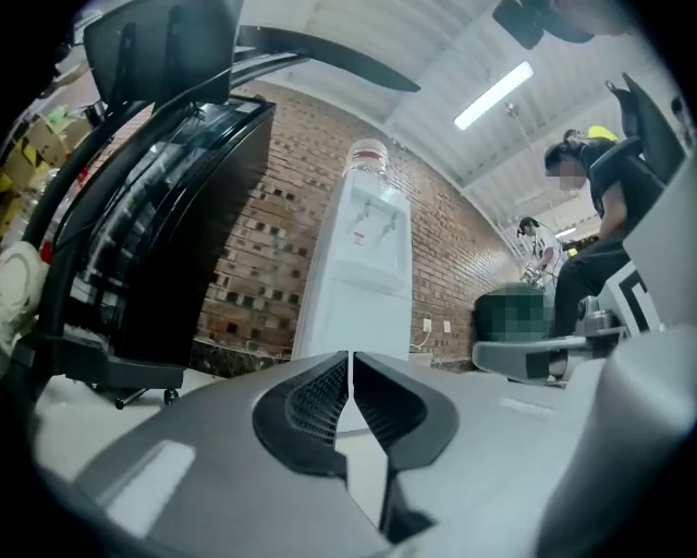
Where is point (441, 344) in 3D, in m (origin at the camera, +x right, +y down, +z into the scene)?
(0.678, 0.515, 1.095)

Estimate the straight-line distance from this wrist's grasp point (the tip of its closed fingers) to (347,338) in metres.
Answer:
0.278

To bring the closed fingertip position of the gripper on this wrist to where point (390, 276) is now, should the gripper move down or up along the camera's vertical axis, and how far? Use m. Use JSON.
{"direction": "up", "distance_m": 0.055}

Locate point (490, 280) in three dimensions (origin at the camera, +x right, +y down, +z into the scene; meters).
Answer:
(1.954, 0.055, 1.906)

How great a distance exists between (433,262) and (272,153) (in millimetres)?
1423

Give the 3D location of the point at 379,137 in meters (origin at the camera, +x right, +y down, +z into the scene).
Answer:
(0.301, -1.496, 1.444)

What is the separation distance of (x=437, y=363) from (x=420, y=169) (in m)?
2.025

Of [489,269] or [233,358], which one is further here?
[489,269]

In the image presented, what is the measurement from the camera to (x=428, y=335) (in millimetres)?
1052

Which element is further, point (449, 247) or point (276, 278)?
point (449, 247)

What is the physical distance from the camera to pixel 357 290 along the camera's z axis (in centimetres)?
41.7

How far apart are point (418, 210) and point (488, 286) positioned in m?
1.478

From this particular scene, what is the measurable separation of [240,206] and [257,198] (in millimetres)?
138

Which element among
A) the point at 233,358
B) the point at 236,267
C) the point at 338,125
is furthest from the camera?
the point at 338,125

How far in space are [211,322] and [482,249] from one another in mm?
2956

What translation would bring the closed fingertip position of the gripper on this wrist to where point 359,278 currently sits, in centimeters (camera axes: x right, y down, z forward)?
(1.4, -4.9, 31.5)

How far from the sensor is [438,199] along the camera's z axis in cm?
165.3

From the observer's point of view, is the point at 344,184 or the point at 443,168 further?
the point at 443,168

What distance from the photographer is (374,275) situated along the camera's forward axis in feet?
1.442

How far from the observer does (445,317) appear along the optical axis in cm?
119.4

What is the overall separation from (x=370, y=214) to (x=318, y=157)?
0.806 metres

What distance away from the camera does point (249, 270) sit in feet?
2.126

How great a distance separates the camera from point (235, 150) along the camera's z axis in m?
0.374

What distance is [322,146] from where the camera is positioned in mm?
1033

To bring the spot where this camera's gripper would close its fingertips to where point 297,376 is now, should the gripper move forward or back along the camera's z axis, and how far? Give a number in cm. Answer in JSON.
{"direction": "back", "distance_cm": 3.5}

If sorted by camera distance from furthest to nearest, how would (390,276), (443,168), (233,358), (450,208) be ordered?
(443,168) > (450,208) > (233,358) > (390,276)

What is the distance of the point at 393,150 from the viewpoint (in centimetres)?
149.1
